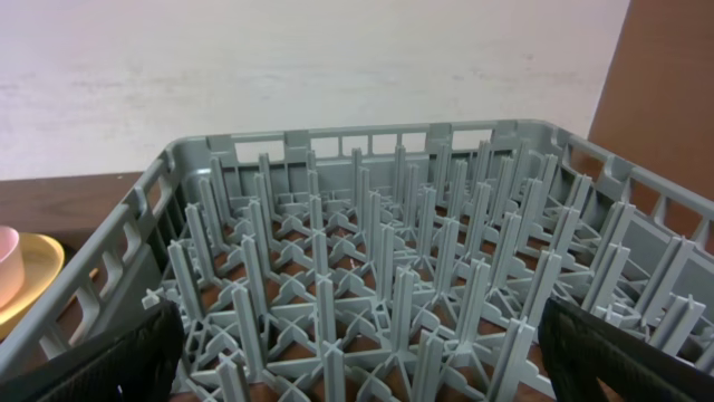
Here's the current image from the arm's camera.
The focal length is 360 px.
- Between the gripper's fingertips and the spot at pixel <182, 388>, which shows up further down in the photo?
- In the photo, the spot at pixel <182, 388> appears further down.
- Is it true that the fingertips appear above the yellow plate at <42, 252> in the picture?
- No.
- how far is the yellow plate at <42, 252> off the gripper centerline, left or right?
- Maybe 33.2 cm to the left.
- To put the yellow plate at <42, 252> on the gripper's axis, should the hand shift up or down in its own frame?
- The gripper should go down.
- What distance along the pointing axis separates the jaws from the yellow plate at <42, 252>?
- 24.9 cm.
